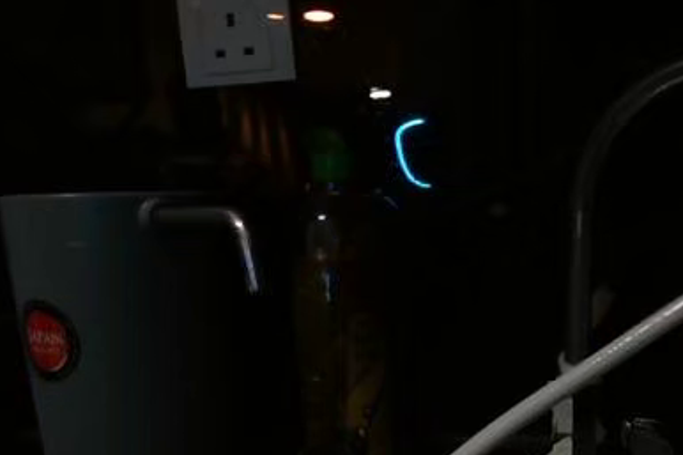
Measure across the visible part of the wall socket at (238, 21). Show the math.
Actual size ≈ 8.0 cm
Edge pixels: (180, 26), (289, 17)
Size in pixels = sqrt((289 - 180)^2 + (26 - 17)^2) = 109 px
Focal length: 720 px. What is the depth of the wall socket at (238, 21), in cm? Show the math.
Depth = focal length * actual size / size in pixels = 720 * 8.0 / 109 = 52.8 cm
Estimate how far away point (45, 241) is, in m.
0.402
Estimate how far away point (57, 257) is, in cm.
40.1
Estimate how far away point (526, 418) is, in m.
0.360
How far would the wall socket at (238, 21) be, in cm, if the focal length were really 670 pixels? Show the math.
Depth = focal length * actual size / size in pixels = 670 * 8.0 / 109 = 49.2 cm
